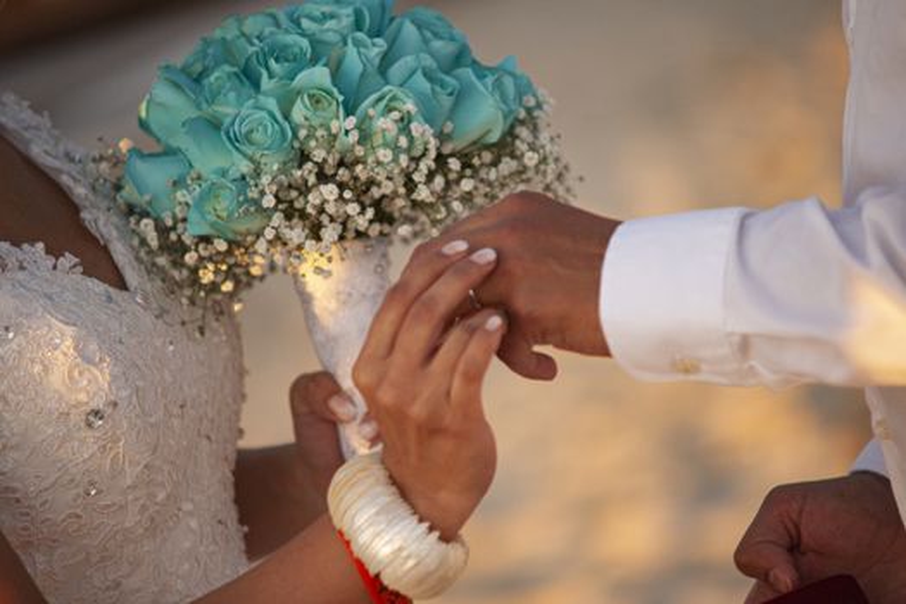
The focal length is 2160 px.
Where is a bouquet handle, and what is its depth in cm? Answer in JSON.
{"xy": [346, 316], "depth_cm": 145.0}
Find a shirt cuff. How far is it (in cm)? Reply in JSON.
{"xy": [670, 295], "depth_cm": 115.2}
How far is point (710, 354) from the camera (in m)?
1.154
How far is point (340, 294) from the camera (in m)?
1.443
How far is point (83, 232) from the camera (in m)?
1.511
